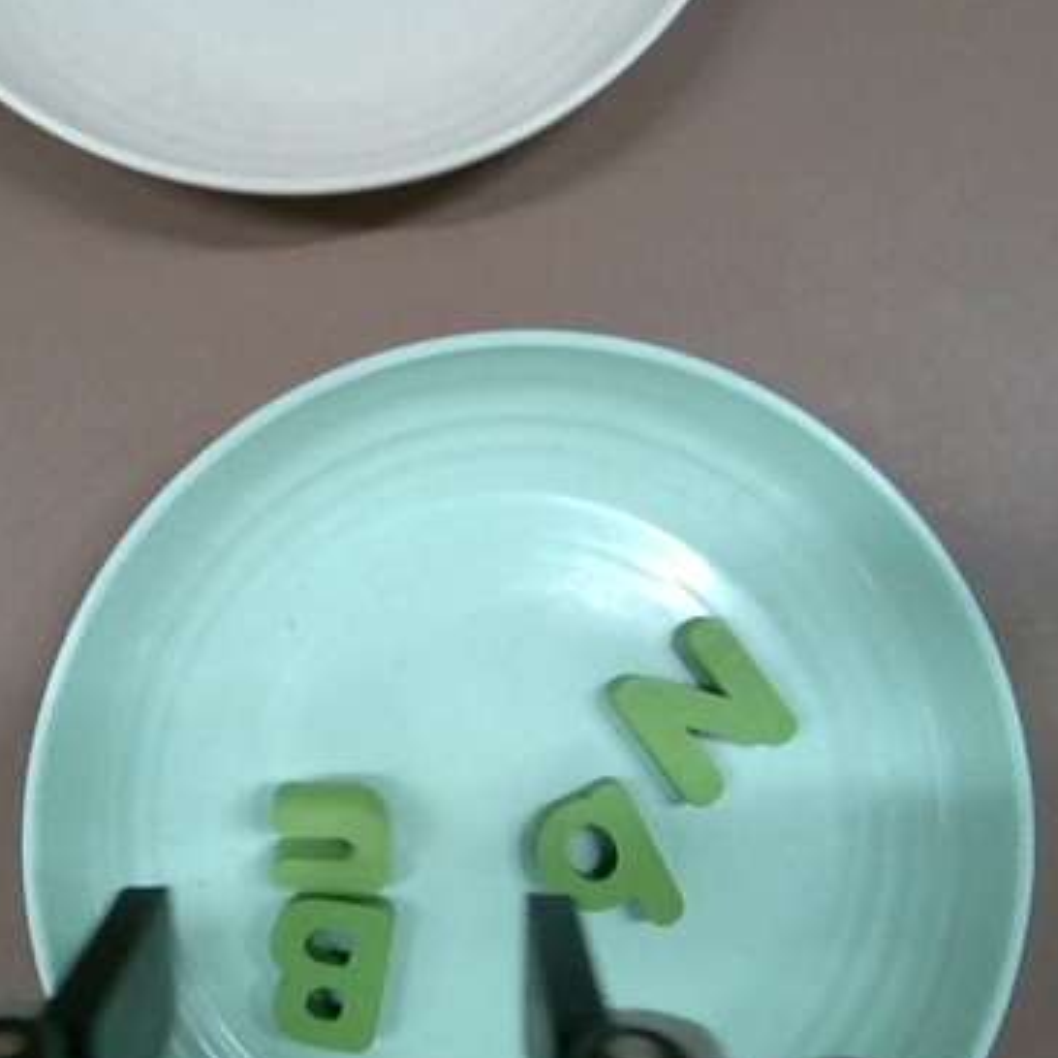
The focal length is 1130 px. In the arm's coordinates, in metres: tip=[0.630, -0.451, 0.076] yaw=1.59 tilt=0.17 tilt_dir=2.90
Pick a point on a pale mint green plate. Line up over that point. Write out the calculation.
Pale mint green plate: at (390, 588)
Going straight down, the gripper lands at: (353, 879)
Error right in the picture ≈ 0.009 m
Error up in the picture ≈ 0.061 m
Picture right, in the arm's axes = (cos(yaw), sin(yaw)) = (cos(1.59), sin(1.59)) = (-0.019, 1.000)
Picture up, in the arm's axes = (-sin(yaw), cos(yaw)) = (-1.000, -0.019)
Move = error right × picture right + error up × picture up = 0.009 × (-0.019, 1.000) + 0.061 × (-1.000, -0.019) = (-0.061, 0.008) m
New position = tip + move = (0.630, -0.451) + (-0.061, 0.008) = (0.569, -0.443) m
Distance to move = √((-0.061)² + 0.008²) = 0.062 m
Already lined up (within 0.02 m)? 0.062 ≥ 0.02, so no
